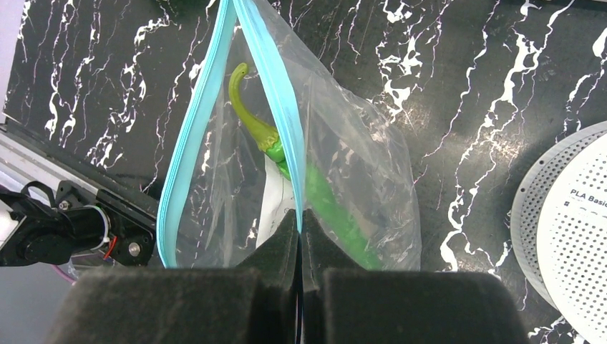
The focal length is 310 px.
depth of pixel (94, 156)
Roughly is fine. Reply in plain English. -> 47cm or so.
depth of pixel (110, 24)
Roughly is fine. Reply in plain English. -> 45cm or so.
depth of pixel (459, 135)
Roughly is fine. Reply in plain English. -> 31cm or so.
depth of pixel (340, 170)
Roughly is fine. Reply in plain English. -> 35cm or so.
depth of pixel (41, 247)
Roughly is fine. Reply in plain English. -> 35cm or so.
depth of pixel (158, 166)
Roughly is fine. Reply in plain English. -> 43cm or so.
Estimate the distance between the camera and pixel (471, 129). Roughly is fine. Reply in plain English. -> About 31cm.
In the actual world, pixel (158, 166) is how far from pixel (471, 129)? Roughly is fine. Reply in plain English. -> Roughly 39cm in a straight line.
